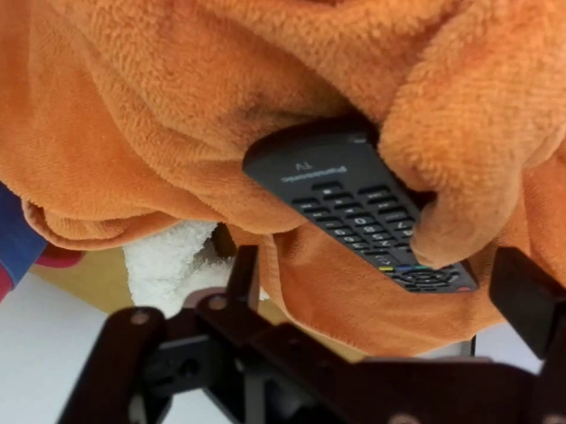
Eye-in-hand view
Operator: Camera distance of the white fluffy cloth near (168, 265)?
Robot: 29.0 cm
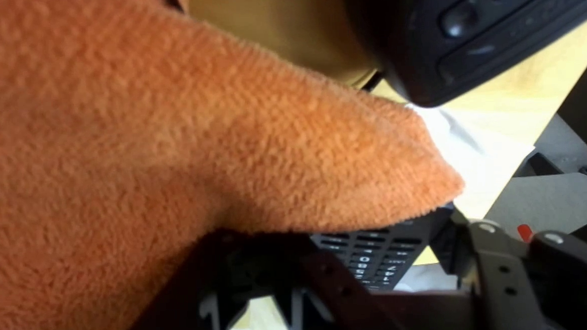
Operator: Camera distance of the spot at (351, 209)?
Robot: 10.8 cm
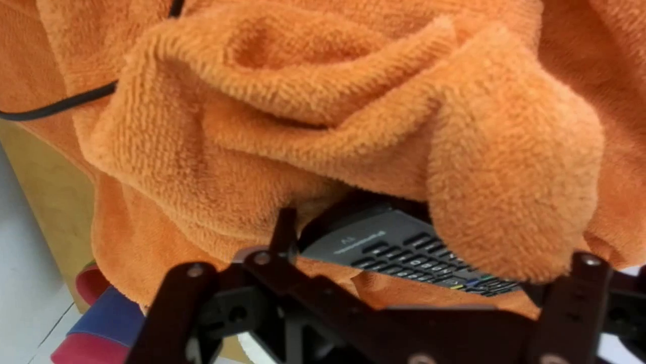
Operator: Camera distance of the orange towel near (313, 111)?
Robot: 10.6 cm
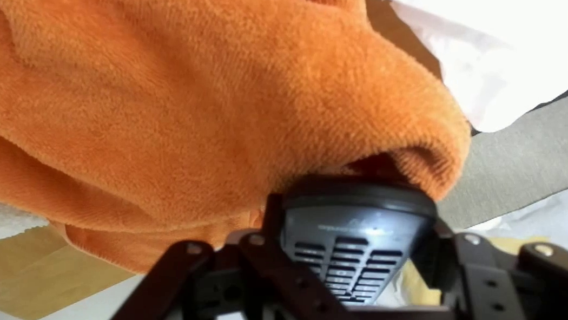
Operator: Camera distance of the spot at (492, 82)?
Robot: 27.1 cm
